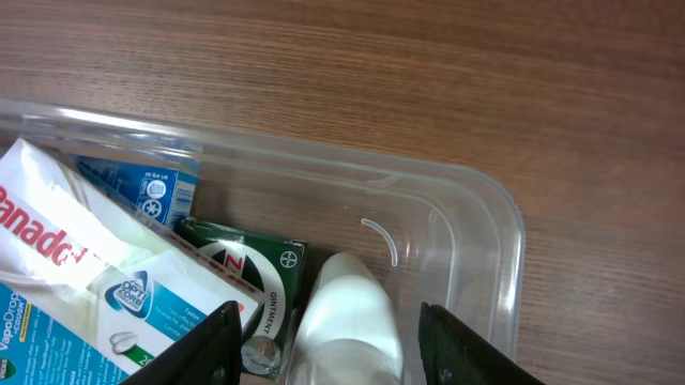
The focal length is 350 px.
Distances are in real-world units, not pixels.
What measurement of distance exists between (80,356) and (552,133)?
0.880 ft

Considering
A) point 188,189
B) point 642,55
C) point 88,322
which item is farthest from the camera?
point 642,55

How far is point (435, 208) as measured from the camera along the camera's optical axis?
197 mm

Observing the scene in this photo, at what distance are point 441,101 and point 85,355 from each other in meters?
0.22

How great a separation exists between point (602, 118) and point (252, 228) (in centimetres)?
21.3

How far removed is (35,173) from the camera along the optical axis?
136mm

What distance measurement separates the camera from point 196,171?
0.660 feet

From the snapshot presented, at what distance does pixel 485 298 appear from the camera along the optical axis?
0.19 metres

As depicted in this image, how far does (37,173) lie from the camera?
136 millimetres

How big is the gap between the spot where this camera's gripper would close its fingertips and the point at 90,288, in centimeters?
10.2

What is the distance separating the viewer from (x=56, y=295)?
130mm

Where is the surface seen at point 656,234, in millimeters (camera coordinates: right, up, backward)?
(178, -25, -193)

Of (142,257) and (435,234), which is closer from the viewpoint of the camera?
(142,257)

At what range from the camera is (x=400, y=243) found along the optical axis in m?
0.20

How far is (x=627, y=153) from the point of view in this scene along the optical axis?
19.9 centimetres

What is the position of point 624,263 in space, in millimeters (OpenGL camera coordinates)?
(159, -40, -192)

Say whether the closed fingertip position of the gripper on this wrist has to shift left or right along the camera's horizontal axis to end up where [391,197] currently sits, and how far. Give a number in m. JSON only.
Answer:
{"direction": "right", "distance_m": 0.030}

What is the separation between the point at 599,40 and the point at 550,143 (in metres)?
0.07

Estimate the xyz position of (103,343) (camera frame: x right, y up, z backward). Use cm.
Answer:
(-8.9, -5.8, -13.0)

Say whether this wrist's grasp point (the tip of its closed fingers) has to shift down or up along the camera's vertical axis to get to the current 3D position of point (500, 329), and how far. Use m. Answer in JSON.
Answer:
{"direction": "down", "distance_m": 0.041}

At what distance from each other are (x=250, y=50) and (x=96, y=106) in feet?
0.32

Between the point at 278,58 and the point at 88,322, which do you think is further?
the point at 278,58

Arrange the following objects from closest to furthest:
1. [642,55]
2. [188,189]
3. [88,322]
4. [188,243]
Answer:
[88,322], [188,243], [188,189], [642,55]

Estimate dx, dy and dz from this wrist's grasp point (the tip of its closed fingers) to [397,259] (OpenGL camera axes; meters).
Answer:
(0.033, -0.003, -0.099)

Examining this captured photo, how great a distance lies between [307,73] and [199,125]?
71 mm

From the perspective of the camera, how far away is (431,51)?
8.16 inches

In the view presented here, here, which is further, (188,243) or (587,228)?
(587,228)
